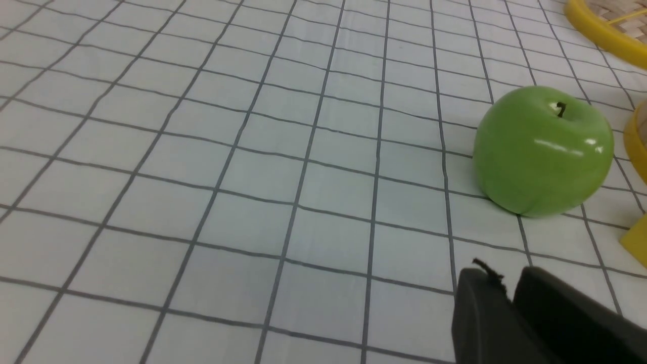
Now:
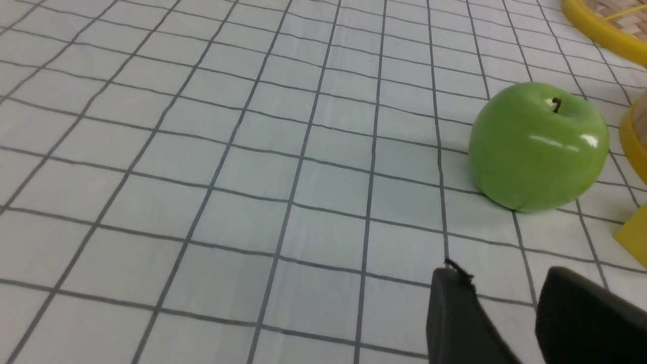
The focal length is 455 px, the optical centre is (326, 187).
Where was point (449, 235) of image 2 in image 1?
[454, 239]
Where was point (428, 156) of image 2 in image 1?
[433, 160]
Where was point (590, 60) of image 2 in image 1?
[593, 64]
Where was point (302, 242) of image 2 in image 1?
[307, 245]
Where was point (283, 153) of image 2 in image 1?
[288, 155]
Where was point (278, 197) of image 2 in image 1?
[284, 200]
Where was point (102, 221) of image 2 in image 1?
[108, 222]
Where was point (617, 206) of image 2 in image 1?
[623, 211]
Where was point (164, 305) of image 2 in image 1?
[171, 306]
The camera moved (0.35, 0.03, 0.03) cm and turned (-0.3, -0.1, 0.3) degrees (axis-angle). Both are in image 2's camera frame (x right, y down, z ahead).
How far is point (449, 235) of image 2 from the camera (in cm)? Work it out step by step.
Same point in image 1: (454, 239)
Lens distortion: small
Corrected for the turn = (454, 239) rotated by (0.3, 0.1, -0.3) degrees = (455, 236)
Shift in x = 455 − 449 = 6 px, too small to triangulate
Depth ≈ 27.3 cm
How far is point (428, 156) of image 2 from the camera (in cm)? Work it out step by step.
Same point in image 1: (433, 160)
Lens distortion: small
Corrected for the turn = (433, 160) rotated by (0.3, 0.1, -0.3) degrees = (434, 157)
Shift in x = 434 − 428 = 6 px, too small to triangulate
Depth ≈ 32.1 cm
